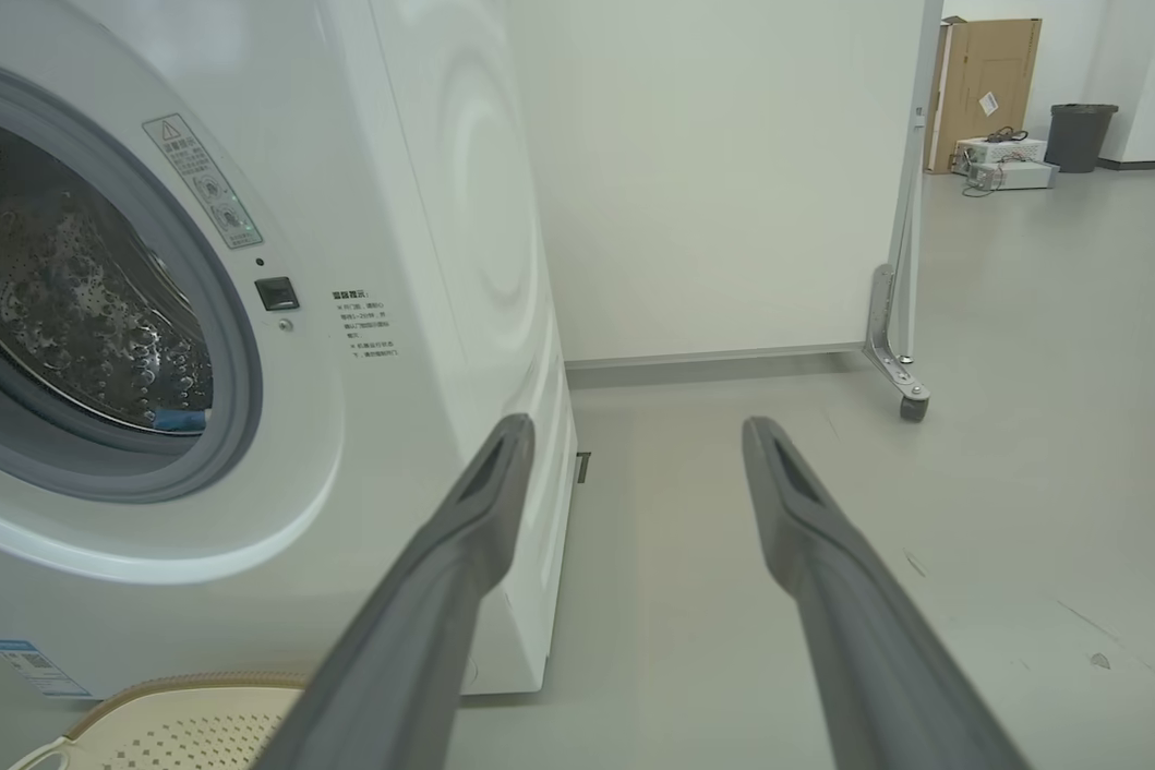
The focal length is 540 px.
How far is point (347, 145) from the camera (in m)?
0.267
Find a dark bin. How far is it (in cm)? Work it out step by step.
Location: (1077, 137)
Edge pixels: (1049, 133), (1103, 141)
Apparent span = √((1103 − 1049)² + (141 − 133)²) = 55 px
Physical span ≈ 22.8 cm
Depth = focal length × physical span / apparent span = 540 × 22.8 / 55 = 223.9 cm
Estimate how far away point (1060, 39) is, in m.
2.290
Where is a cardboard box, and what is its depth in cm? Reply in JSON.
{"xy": [984, 89], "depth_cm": 237.6}
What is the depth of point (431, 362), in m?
0.330
